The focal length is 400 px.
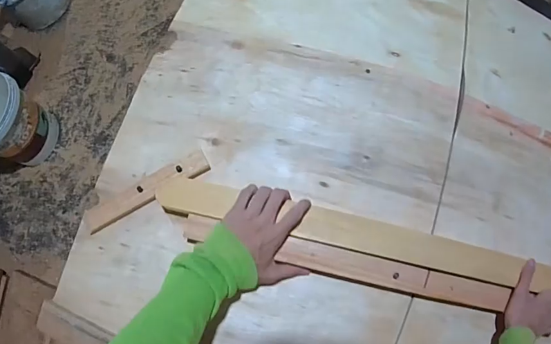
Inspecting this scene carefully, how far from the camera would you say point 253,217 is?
500 mm

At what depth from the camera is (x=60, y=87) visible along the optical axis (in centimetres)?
147.2

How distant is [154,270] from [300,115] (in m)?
0.32

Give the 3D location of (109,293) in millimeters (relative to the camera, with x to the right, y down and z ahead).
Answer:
(-243, 177, 527)

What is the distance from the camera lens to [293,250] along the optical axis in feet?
1.72

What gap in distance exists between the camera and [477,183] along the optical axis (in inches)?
22.78

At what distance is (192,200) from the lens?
21.36 inches

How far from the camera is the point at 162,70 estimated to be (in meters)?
0.62

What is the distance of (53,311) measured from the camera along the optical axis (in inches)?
20.21

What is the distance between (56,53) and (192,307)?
157.7 centimetres

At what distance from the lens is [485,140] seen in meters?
0.59

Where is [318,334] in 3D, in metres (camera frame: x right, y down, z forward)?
(0.066, 0.226, 0.523)

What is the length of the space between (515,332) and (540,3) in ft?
2.33

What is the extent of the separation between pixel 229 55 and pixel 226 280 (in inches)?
14.32

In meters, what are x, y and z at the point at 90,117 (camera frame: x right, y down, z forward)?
(-0.727, -0.234, 1.445)

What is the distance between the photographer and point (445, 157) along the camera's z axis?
585mm
